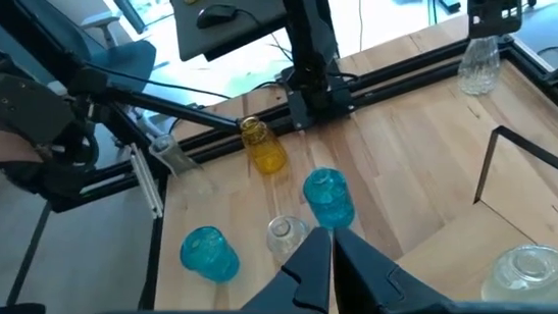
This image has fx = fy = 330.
Side to side, the width of the small blue vase near 208,256 is about six centimetres.
The breadth of the yellow vase near 263,147 is about six centimetres.
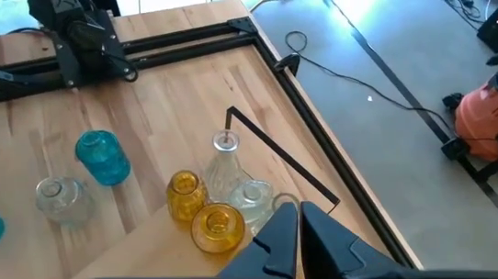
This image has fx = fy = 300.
Side to side, the width of the blue vase near 101,155 is about six centimetres.
